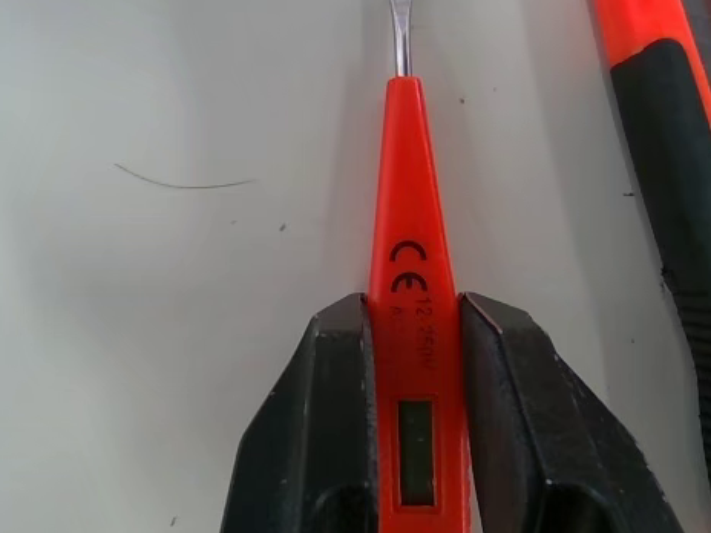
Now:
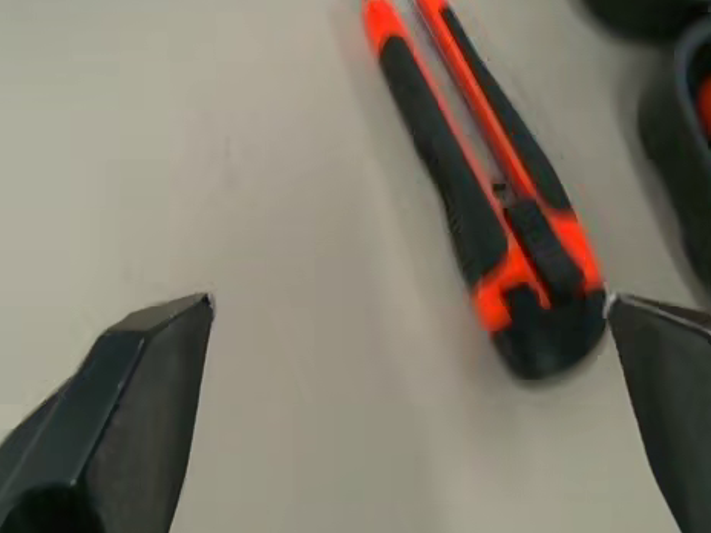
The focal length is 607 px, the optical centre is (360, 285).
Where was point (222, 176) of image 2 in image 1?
hidden
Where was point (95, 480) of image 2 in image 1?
on the gripper
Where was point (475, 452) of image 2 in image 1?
out of view
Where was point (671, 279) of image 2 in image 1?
out of view
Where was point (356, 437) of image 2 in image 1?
out of view
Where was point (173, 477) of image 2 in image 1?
on the gripper
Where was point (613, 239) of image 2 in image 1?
out of view
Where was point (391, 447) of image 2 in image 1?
out of view
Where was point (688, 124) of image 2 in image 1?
out of view
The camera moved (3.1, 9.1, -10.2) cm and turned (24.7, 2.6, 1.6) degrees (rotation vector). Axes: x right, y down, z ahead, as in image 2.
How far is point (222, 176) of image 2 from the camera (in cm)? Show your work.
Match in image 1: hidden, so can't triangulate
Depth: about 17.6 cm
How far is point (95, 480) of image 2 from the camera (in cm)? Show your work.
Match in image 1: it moves with the camera, so can't triangulate
Depth: about 6.2 cm
